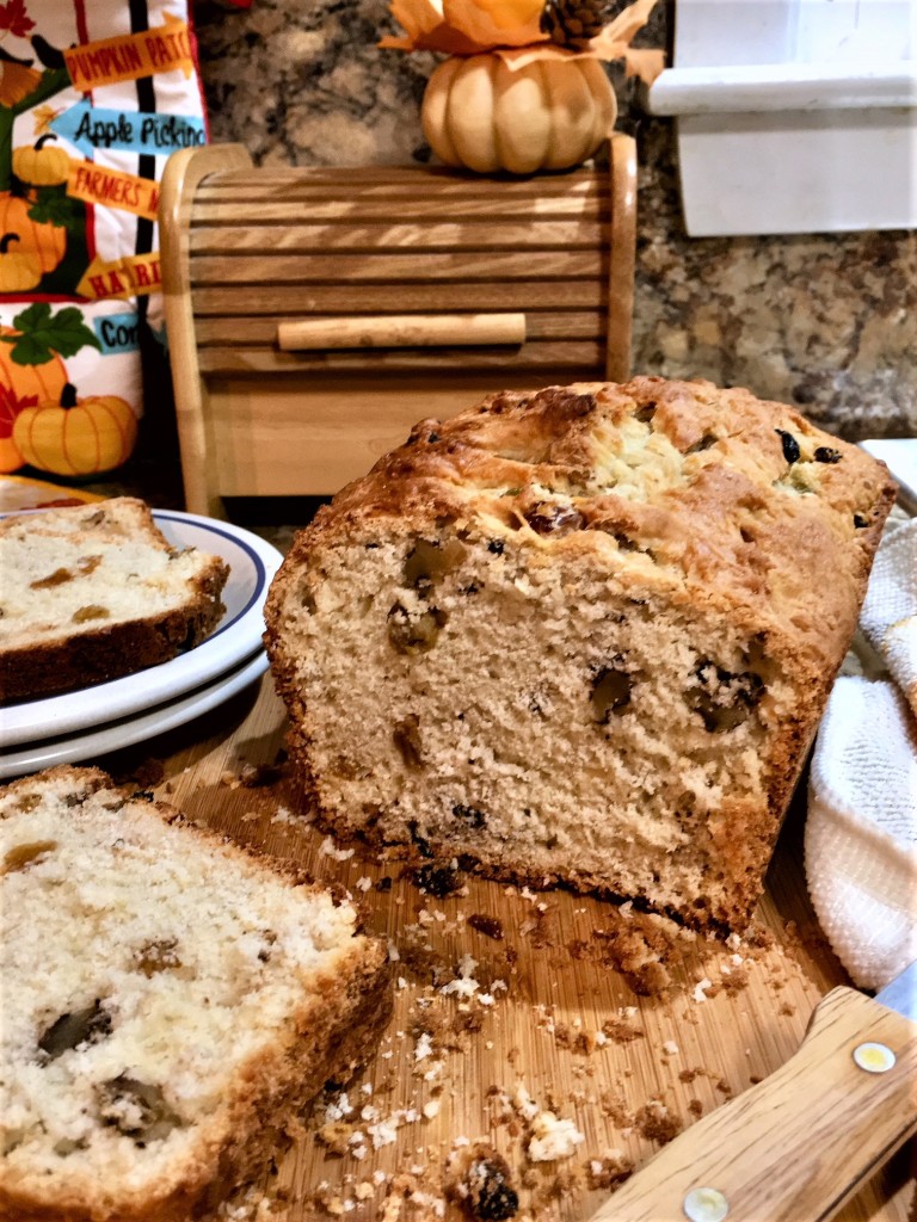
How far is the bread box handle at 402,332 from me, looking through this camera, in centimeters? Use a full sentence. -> Looking through the camera, the bread box handle at 402,332 is about 79.6 centimeters away.
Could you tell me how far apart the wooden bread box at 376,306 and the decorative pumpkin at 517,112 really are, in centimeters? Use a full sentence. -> The segment joining the wooden bread box at 376,306 and the decorative pumpkin at 517,112 has a length of 13.4 centimeters.
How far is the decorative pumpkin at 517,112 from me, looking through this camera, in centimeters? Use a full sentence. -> From the lens, the decorative pumpkin at 517,112 is about 76.6 centimeters away.
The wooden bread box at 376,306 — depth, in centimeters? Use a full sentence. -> Measured from the camera, the wooden bread box at 376,306 is 80.3 centimeters away.
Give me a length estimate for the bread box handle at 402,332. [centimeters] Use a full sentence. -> Lengthwise, the bread box handle at 402,332 comes in at around 14.4 centimeters.
